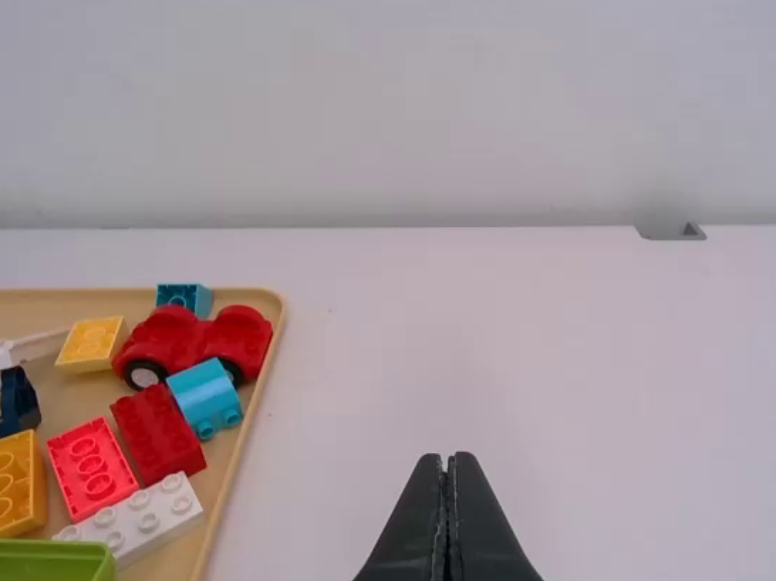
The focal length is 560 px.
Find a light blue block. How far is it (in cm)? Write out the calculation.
Pixel: (205, 392)
Opposite edges: (192, 369), (222, 428)
Size in the image = sqrt((222 - 192)^2 + (428 - 369)^2) = 66 px
True size ≈ 4.0 cm
Distance from the camera = focal length * true size / size in the image = 560 * 4.0 / 66 = 33.9 cm
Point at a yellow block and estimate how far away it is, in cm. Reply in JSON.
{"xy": [94, 341], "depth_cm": 37.3}
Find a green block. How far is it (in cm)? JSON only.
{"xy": [34, 580], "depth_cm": 22.7}
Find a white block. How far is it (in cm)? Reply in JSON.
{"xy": [158, 513], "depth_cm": 27.9}
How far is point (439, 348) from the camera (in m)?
0.40
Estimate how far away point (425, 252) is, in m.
0.51
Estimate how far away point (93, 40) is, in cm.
49.3
